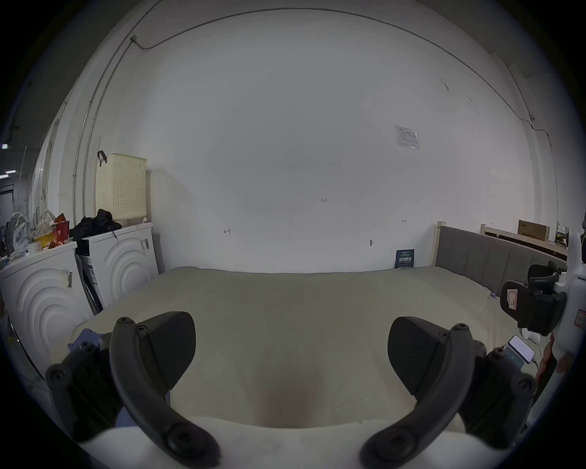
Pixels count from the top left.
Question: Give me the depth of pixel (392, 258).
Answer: Roughly 1.136 m.

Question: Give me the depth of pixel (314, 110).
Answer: Roughly 0.972 m.

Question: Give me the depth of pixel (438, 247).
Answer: Roughly 1.022 m.

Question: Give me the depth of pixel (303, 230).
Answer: Roughly 1.107 m.

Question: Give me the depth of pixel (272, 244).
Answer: Roughly 1.124 m.

